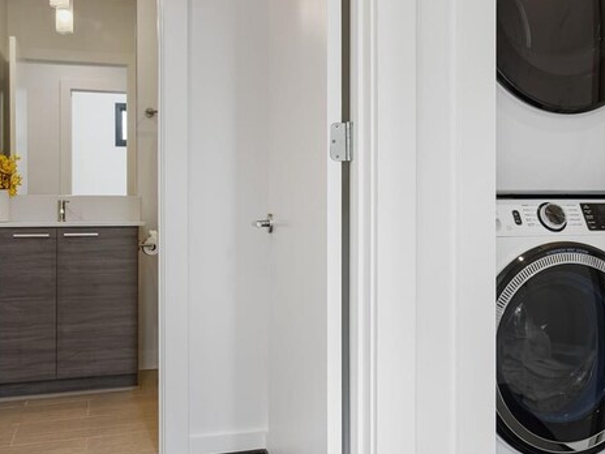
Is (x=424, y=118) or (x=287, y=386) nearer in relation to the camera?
(x=424, y=118)

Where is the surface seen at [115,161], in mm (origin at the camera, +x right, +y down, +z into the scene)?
(-1161, -411, 3821)

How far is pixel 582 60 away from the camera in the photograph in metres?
1.67

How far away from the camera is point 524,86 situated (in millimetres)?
1614

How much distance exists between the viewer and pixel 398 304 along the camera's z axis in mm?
1421

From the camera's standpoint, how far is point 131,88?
151 inches

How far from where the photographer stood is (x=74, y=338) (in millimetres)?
3408

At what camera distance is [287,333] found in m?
1.88

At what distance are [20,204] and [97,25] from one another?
46.9 inches

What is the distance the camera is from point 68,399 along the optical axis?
3348 millimetres

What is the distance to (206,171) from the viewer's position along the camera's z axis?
2.55 m

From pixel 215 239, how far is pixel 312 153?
3.59 ft

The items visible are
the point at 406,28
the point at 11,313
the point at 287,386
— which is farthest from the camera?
the point at 11,313

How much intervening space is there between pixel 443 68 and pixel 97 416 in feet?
8.11

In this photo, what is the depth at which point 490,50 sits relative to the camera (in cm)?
145

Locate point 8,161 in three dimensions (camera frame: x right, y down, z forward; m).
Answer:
(-1.66, -0.37, 3.51)

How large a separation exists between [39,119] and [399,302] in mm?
3084

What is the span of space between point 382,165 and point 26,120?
9.95 feet

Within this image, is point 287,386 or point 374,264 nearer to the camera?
point 374,264

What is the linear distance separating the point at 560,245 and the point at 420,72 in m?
0.63

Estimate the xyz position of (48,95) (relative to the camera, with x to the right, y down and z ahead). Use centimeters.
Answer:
(-155, -81, 378)

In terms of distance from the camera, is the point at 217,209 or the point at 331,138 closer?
the point at 331,138

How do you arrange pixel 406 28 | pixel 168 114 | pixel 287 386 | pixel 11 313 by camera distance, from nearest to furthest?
pixel 406 28 < pixel 287 386 < pixel 168 114 < pixel 11 313
